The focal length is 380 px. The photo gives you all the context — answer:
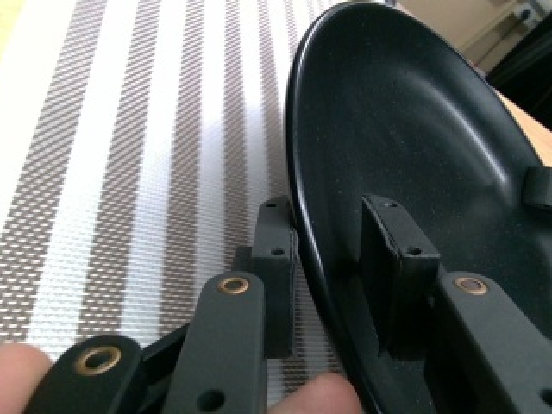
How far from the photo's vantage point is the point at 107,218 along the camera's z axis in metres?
0.123

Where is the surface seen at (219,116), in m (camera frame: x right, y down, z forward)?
(-0.025, -0.041, 0.173)

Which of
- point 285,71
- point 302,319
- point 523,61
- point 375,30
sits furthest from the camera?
point 523,61

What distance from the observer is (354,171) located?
162 millimetres

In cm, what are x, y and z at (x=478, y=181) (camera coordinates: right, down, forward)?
(11.8, -1.5, 21.1)

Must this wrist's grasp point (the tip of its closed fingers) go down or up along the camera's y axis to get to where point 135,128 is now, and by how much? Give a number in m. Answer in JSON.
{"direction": "up", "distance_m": 0.037}

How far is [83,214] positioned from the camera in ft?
0.392

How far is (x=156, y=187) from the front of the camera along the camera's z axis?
5.44 inches

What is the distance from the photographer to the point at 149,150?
5.64 inches

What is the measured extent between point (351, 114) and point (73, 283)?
13.1 centimetres

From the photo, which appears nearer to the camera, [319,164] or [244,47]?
[319,164]

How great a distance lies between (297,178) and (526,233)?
0.598 feet

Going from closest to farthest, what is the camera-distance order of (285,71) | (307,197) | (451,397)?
1. (451,397)
2. (307,197)
3. (285,71)

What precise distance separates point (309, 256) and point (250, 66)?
0.147 m

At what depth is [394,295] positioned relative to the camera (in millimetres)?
76

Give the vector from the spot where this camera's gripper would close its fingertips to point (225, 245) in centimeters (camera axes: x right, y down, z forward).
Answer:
(-3.5, 0.7, 3.1)

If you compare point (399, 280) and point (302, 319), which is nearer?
point (399, 280)

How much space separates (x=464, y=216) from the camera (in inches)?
7.66

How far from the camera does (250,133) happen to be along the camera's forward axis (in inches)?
7.08

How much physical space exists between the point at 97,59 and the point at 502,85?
1615mm

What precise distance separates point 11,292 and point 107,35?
0.108 metres

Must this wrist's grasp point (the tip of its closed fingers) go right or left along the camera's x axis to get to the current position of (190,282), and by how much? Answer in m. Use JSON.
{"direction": "left", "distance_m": 0.045}

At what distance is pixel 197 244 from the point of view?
13.7cm

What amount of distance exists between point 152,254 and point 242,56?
12.5 centimetres

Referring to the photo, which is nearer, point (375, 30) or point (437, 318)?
point (437, 318)

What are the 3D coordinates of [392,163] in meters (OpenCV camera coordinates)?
(0.058, -0.022, 0.182)

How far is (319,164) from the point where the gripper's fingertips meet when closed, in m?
0.033
